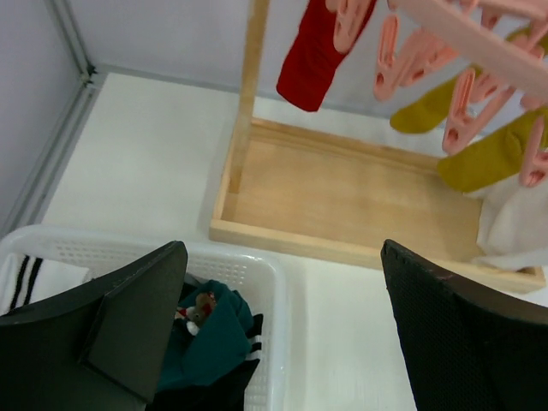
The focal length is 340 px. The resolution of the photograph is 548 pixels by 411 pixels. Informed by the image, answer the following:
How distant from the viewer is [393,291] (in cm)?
13.3

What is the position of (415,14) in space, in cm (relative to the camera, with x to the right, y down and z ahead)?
(8.4, -11.7, 20.1)

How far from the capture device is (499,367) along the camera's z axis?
0.213 ft

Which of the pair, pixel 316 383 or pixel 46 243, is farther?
pixel 316 383

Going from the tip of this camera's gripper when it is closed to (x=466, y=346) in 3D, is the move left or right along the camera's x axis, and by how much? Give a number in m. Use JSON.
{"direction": "right", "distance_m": 0.043}

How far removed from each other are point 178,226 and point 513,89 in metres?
0.48

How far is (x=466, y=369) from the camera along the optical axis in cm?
7.7

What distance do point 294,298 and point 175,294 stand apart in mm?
409

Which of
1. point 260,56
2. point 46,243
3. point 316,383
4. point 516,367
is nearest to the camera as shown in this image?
point 516,367

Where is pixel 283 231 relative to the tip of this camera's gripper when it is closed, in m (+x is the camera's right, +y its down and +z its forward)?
(0.008, 0.025, 0.425)

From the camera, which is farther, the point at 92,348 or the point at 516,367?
the point at 92,348

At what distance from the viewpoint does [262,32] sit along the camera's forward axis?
32.8 centimetres

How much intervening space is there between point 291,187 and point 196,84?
1.059 ft

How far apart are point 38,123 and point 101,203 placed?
0.21 metres

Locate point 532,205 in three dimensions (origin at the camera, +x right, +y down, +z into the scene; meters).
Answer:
(0.427, -0.002, 0.557)

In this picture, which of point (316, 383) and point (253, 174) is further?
point (253, 174)

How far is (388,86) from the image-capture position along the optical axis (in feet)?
0.82

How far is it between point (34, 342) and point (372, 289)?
545 mm

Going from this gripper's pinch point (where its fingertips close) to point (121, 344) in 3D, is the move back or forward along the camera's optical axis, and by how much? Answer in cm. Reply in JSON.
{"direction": "back", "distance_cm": 5.6}

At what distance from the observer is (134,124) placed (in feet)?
2.08

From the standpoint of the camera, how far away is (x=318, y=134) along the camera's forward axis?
0.63m

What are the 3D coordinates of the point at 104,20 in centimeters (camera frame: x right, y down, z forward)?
(-32.9, -34.9, 62.4)

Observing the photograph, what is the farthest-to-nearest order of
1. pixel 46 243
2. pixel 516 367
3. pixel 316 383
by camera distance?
pixel 316 383 > pixel 46 243 > pixel 516 367

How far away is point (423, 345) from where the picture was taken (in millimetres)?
102

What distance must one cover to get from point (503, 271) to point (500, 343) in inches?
23.49

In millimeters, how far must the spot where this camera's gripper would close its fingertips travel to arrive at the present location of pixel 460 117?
168

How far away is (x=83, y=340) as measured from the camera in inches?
3.03
